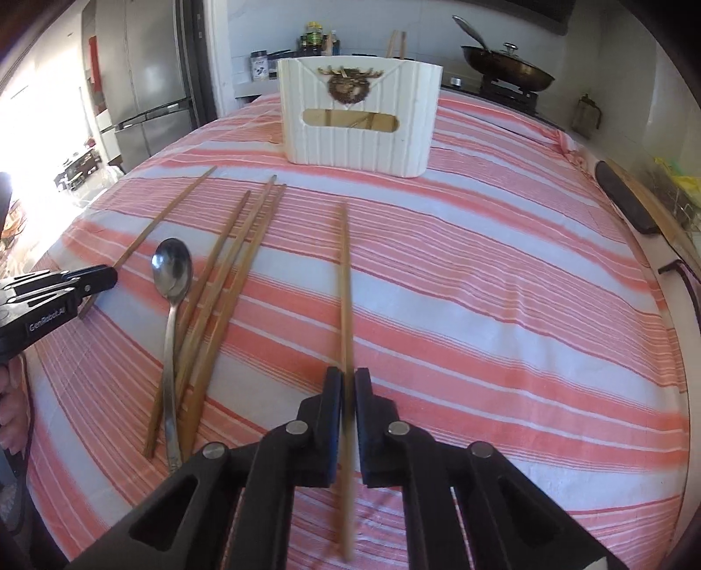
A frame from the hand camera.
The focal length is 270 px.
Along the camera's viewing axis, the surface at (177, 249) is fifteen centimetres out.
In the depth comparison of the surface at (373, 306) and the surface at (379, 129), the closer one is the surface at (373, 306).
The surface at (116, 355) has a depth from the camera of thirteen centimetres.
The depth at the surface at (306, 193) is twenty-three centimetres.
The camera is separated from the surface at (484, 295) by sixteen centimetres.
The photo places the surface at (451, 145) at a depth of thirty-two centimetres.
